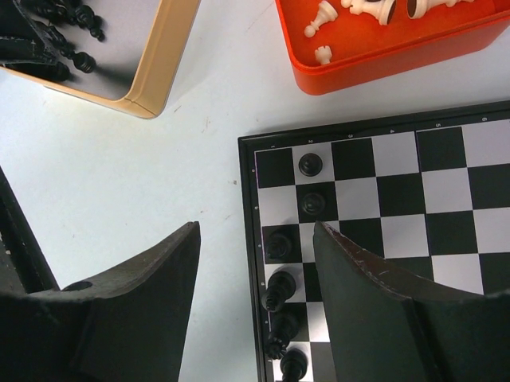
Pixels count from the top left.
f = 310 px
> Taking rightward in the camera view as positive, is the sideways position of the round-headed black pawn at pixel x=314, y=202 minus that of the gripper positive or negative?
Positive
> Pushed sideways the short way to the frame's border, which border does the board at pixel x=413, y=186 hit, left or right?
Right
